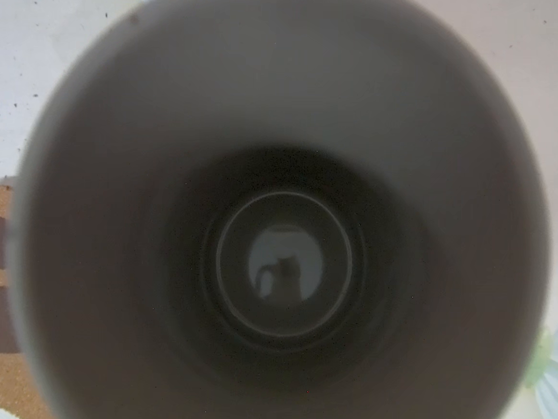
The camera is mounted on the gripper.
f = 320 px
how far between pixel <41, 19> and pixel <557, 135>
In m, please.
0.294
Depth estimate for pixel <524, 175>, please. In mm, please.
49
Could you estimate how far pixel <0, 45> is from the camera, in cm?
19.4
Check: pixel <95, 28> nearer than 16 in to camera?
yes
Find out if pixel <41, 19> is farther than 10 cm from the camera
yes
